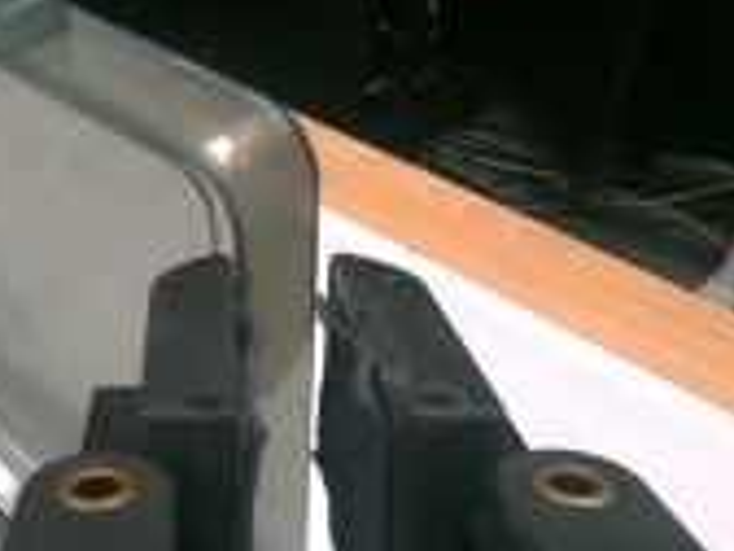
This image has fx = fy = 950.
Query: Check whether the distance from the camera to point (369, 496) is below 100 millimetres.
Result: yes
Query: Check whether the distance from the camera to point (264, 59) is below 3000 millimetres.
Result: yes
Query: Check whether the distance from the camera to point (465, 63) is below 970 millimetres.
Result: no
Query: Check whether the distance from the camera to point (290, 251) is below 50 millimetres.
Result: no
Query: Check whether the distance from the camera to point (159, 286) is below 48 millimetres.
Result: no
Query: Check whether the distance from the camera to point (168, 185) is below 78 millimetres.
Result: no
